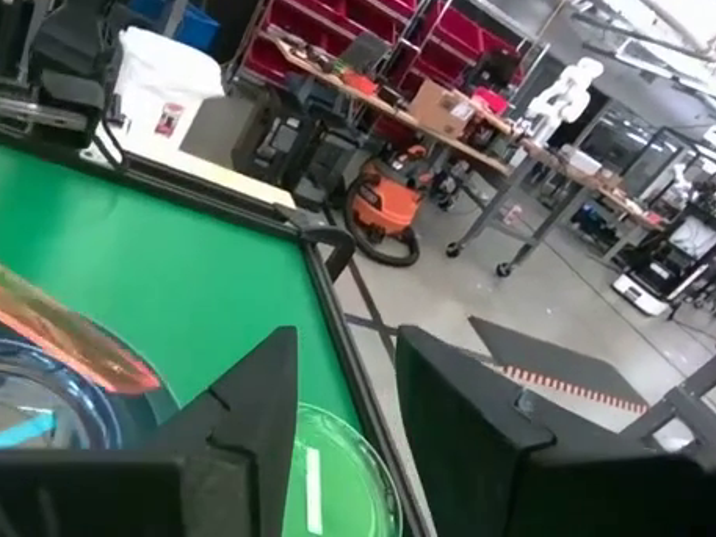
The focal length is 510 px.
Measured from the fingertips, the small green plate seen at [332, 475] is 375 millimeters away.
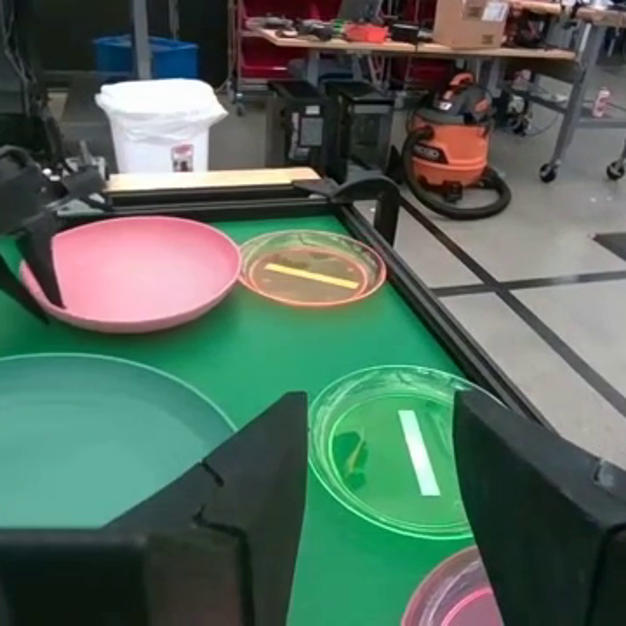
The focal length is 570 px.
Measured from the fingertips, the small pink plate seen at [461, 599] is 241 millimeters away.
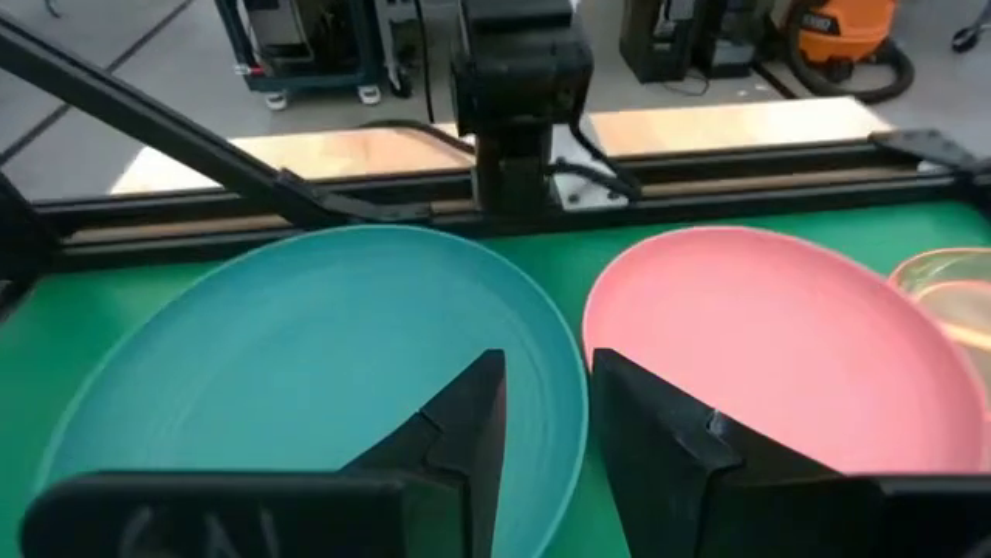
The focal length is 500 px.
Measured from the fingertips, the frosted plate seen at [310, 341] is 224 millimeters away.
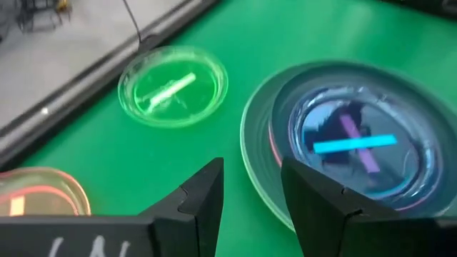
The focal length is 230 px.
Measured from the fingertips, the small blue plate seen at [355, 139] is 207 millimeters away.
